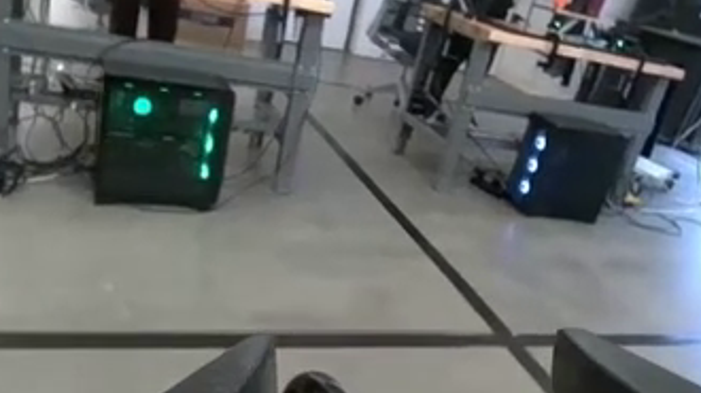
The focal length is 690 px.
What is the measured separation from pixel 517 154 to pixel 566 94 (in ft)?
1.96

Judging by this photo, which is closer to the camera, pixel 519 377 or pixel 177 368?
pixel 177 368

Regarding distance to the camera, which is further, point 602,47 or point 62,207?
point 602,47

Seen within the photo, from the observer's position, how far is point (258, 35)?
10.048ft

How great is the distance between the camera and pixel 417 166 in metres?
3.65

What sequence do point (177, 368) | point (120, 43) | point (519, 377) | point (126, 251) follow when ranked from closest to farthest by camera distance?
point (177, 368) < point (519, 377) < point (126, 251) < point (120, 43)

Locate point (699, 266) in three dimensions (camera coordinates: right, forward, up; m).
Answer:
(1.632, 3.186, -0.329)

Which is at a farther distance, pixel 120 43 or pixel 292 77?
pixel 292 77

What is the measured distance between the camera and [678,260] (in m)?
3.19

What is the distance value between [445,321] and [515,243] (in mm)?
881

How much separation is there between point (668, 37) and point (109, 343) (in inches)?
124.80

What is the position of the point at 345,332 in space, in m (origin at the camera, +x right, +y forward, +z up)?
(-0.016, 2.005, -0.401)

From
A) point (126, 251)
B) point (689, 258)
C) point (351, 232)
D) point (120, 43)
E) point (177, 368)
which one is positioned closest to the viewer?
point (177, 368)

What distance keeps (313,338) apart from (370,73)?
3.75m

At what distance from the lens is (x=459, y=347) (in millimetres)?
2063

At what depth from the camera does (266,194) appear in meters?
2.90

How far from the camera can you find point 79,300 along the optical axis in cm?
190.0

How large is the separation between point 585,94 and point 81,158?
98.32 inches

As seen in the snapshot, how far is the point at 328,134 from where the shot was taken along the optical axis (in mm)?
3870

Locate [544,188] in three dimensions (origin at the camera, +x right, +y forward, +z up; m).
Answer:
(0.915, 3.255, 0.036)

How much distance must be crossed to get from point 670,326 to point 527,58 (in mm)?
1642

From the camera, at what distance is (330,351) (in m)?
1.89

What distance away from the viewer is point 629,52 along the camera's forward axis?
3358mm
